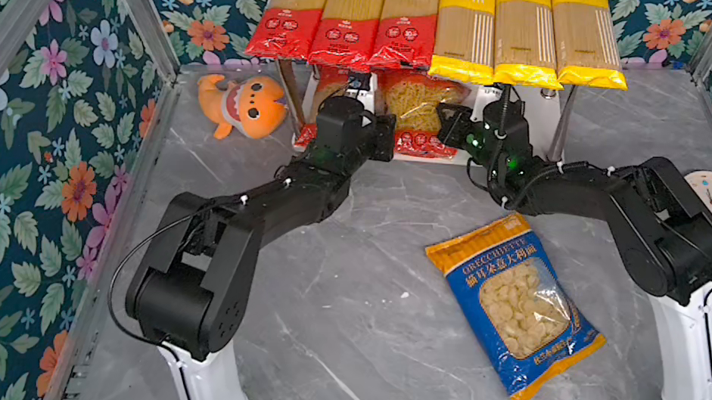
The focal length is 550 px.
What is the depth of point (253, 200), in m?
0.585
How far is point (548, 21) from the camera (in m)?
0.778
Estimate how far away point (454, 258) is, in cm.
90.8
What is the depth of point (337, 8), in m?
0.794
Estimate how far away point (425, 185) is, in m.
1.045
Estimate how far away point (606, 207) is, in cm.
59.7
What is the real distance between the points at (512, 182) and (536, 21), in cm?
23.1
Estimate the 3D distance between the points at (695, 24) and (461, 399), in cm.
89.4
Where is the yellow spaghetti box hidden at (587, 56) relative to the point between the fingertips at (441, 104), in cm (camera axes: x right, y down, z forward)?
17.4, -5.6, -28.2
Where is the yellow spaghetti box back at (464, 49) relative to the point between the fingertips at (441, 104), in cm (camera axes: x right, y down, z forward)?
1.4, -6.7, -26.4
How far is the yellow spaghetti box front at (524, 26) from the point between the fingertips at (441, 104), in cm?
27.9
